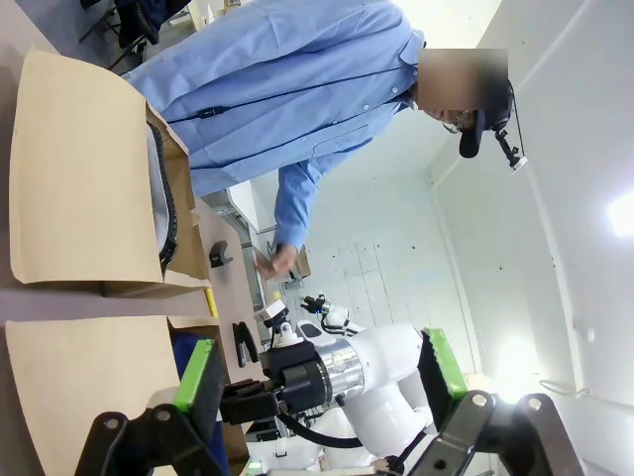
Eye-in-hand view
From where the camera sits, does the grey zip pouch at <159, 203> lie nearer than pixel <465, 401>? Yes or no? no
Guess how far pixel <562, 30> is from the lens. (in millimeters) Somewhere near 1347 mm.
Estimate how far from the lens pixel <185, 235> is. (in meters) 0.552 m, roughly.
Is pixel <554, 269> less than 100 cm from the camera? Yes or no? no
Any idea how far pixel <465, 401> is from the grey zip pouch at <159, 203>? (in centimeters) ~40.4 cm
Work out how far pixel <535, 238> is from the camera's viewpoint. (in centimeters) Somewhere near 210.6 cm.
